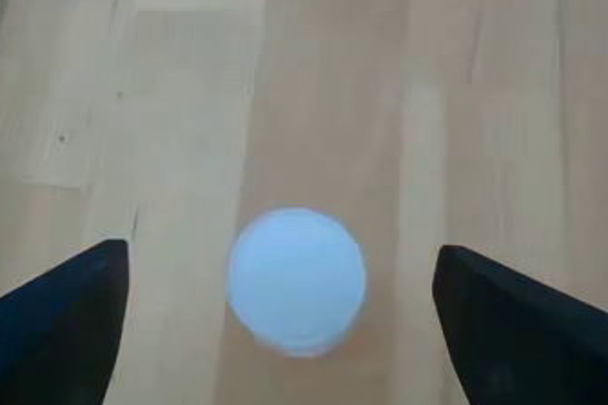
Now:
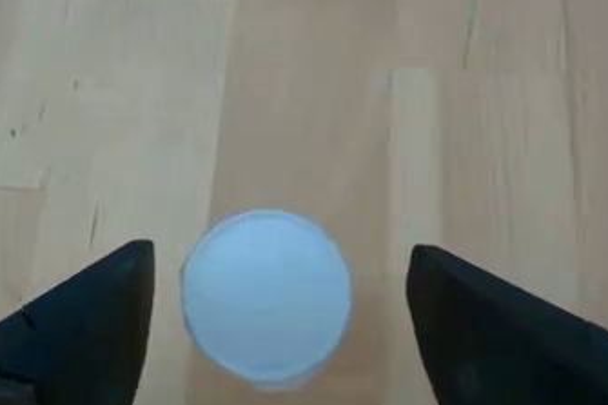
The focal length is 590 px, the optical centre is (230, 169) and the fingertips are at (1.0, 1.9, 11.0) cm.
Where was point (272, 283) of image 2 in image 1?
[304, 266]
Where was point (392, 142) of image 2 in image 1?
[403, 150]
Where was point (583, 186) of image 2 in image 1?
[572, 191]
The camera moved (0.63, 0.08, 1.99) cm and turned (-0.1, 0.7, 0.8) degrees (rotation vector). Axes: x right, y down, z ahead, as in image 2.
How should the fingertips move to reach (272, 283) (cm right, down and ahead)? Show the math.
Match in image 1: (304, 266)
Lens distortion: small
Without the rotation = (304, 266) rotated by (0.1, -0.7, -0.8) degrees = (298, 264)
Parallax in x = 298 - 272 = 26 px
Pixels from centre = 298 - 230 = 68 px
Depth = (focal length · move right - pixels from centre · move ahead) / parallax = (590 · 0.63 - 68 · 1.99) / 26 = (371.7 - 135.32) / 26 = 236.38 / 26 = 9.1 cm
Right of the camera = (x - centre x) · depth / focal length = (272 - 230) · 9.1 / 590 = 0.6 cm
Down from the camera = (y - centre y) · depth / focal length = (283 - 169) · 9.1 / 590 = 1.8 cm
Offset = (right, down, depth) - fingertips = (0.6, 1.8, 9.1) - (1.0, 1.9, 11.0) = (-0.4, -0.1, -1.9) cm
Would the fingertips close on that exact spot? yes
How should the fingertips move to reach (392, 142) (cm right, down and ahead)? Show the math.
Match in image 1: (403, 150)
Lens distortion: small
Without the rotation = (403, 150) rotated by (0.1, -0.7, -0.8) degrees = (395, 147)
Parallax in y = 147 - 142 = 5 px, too small to triangulate
Depth by eye ≈ 15.7 cm
Right of the camera = (x - centre x) · depth / focal length = (392 - 230) · 15.7 / 590 = 4.3 cm
Down from the camera = (y - centre y) · depth / focal length = (142 - 169) · 15.7 / 590 = -0.7 cm
Offset = (right, down, depth) - fingertips = (4.3, -0.7, 15.7) - (1.0, 1.9, 11.0) = (3.3, -2.6, 4.7) cm
Would the fingertips close on that exact spot? no
